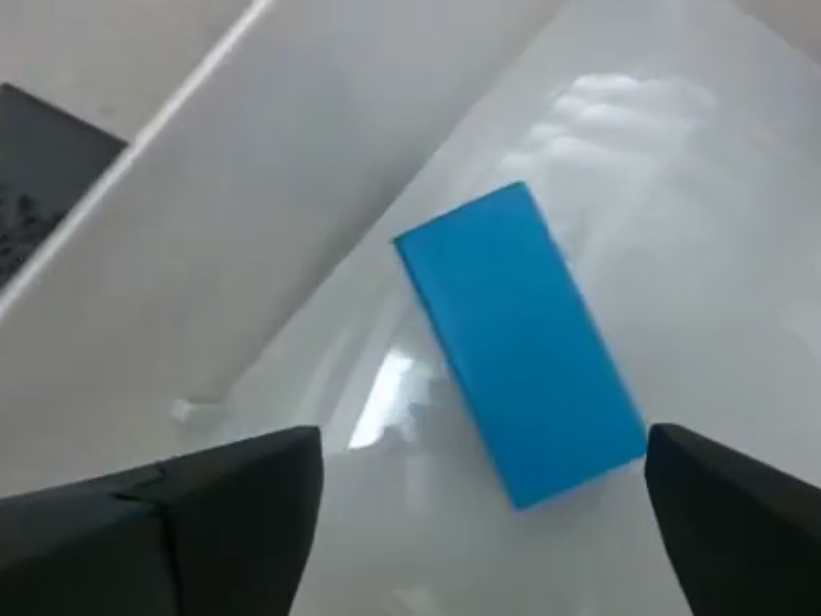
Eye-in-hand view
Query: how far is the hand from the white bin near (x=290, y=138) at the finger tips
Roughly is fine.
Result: 0.06m
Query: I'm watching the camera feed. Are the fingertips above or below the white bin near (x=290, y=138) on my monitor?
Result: below
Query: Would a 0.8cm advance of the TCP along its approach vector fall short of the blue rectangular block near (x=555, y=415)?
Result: yes
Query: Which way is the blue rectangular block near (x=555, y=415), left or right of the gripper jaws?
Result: right
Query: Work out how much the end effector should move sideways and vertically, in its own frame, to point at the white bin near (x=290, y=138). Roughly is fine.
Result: left by 0.03m, up by 0.05m
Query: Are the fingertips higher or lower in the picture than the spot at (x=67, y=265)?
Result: lower
